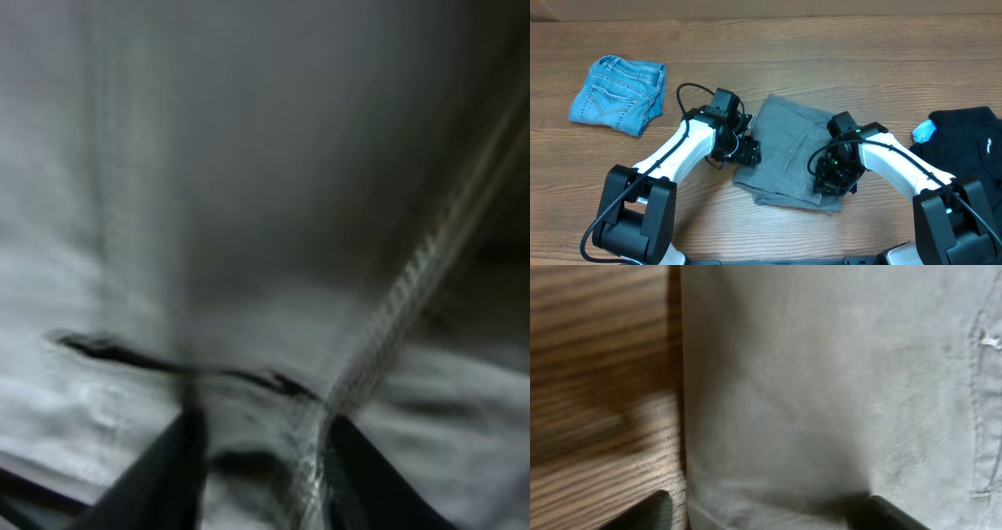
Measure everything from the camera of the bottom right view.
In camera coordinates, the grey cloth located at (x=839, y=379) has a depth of 11.2 cm.
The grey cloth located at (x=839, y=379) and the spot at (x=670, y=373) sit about 6.4 cm from each other.
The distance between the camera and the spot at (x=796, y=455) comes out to 11.1 cm.
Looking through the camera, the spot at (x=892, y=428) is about 13.0 cm away.
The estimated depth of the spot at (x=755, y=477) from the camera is 10.9 cm.
